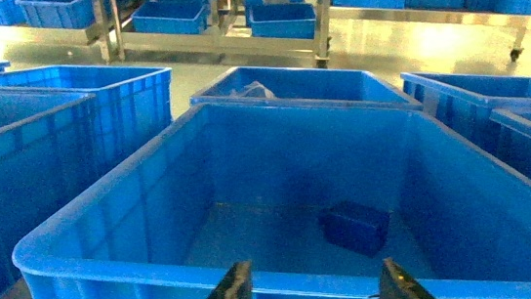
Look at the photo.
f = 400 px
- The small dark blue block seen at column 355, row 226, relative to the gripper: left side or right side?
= right
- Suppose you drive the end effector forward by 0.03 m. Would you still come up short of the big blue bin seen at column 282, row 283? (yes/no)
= yes
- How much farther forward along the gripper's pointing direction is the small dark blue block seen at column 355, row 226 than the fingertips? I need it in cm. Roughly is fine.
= 32
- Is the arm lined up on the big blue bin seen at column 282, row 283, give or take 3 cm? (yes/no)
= no
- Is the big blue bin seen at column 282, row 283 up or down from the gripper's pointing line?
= down
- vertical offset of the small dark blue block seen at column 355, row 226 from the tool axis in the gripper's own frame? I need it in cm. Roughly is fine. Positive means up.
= -21
